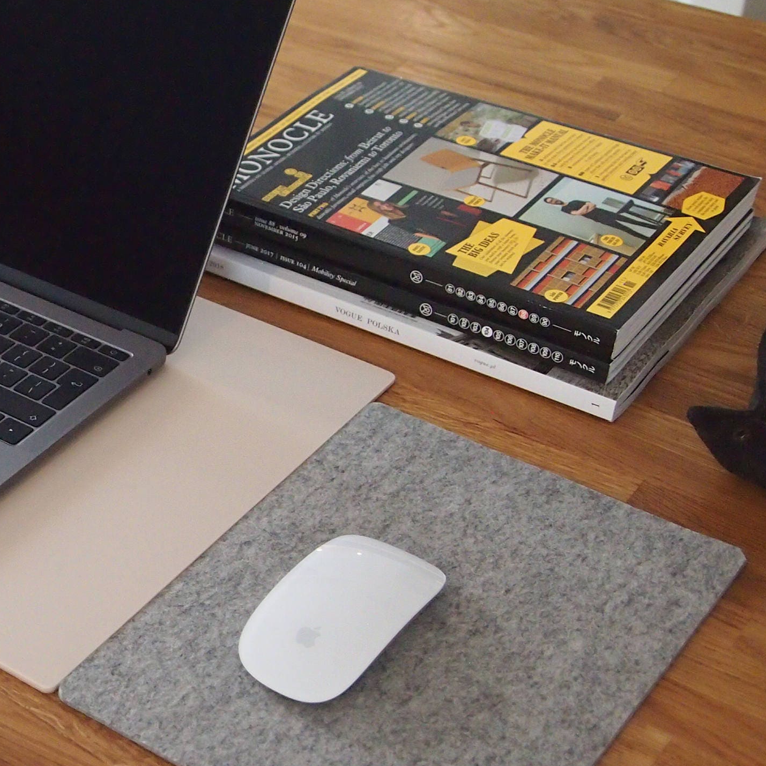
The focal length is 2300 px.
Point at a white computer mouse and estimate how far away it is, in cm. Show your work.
Location: (334, 616)
Edges: (252, 677), (418, 558)
Size in the image = √((418 − 252)² + (677 − 558)²) = 204 px
True size ≈ 9.5 cm
Depth = focal length × true size / size in the image = 2300 × 9.5 / 204 = 107.1 cm
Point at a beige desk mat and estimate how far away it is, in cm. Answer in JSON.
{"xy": [35, 524], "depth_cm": 113.8}
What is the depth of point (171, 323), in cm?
122.4
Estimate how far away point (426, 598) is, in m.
1.071
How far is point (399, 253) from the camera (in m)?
1.238
